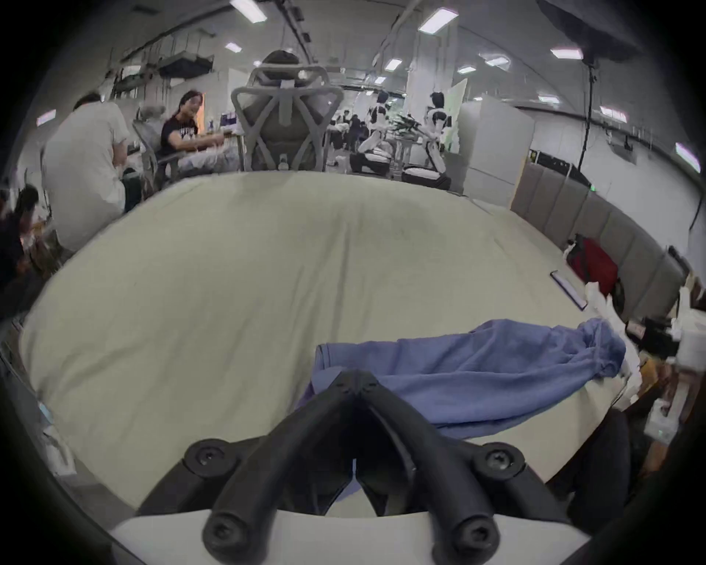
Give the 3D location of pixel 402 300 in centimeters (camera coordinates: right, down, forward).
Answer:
(7.0, 2.5, 29.4)

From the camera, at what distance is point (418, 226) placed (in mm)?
520

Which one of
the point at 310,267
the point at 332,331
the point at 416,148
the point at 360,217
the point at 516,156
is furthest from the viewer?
the point at 416,148

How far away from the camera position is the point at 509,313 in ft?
1.00

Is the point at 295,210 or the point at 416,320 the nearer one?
the point at 416,320

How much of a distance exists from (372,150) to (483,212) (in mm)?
3371

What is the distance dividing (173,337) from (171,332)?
0.033ft

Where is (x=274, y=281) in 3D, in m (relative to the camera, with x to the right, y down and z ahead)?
(-0.114, -0.003, 0.289)

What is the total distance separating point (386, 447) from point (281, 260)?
309 millimetres

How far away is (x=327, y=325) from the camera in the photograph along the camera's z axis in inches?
9.52

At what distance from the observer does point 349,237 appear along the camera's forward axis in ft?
1.37

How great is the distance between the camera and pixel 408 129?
242.3cm

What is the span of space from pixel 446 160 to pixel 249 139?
3446mm

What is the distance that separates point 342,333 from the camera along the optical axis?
235 millimetres

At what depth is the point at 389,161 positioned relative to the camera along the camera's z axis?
3240 mm

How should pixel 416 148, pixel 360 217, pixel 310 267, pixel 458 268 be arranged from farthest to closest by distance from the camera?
pixel 416 148
pixel 360 217
pixel 458 268
pixel 310 267

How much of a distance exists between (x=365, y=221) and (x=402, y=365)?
0.39 metres

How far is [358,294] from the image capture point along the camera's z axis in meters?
0.29

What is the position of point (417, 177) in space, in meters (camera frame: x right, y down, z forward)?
(0.878, -1.451, 2.548)

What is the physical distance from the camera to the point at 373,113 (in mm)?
2730

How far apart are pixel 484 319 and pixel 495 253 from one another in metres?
0.30

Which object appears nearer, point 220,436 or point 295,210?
point 220,436

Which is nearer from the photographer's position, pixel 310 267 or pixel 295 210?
pixel 310 267
